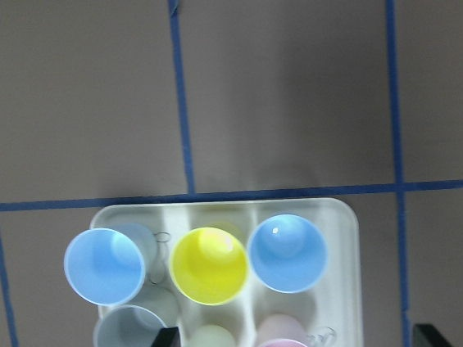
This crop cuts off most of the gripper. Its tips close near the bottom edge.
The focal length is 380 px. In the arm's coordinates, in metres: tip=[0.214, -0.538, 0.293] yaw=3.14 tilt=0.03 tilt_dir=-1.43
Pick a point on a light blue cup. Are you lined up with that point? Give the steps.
Light blue cup: at (287, 245)
Going straight down, the gripper lands at: (278, 229)
Error right in the image ≈ 0.009 m
Error up in the image ≈ -0.019 m
Image right, in the arm's axes = (cos(yaw), sin(yaw)) = (cos(3.14), sin(3.14)) = (-1.000, 0.002)
Image up, in the arm's axes = (-sin(yaw), cos(yaw)) = (-0.002, -1.000)
Move = error right * image right + error up * image up = 0.009 * (-1.000, 0.002) + (-0.019) * (-0.002, -1.000) = (-0.009, 0.019) m
Target = tip + move = (0.214, -0.538) + (-0.009, 0.019) = (0.205, -0.519) m
Length of the move = sqrt((-0.009)^2 + 0.019^2) = 0.021 m
Lined up (within 0.02 m)? 0.021 >= 0.02, so no
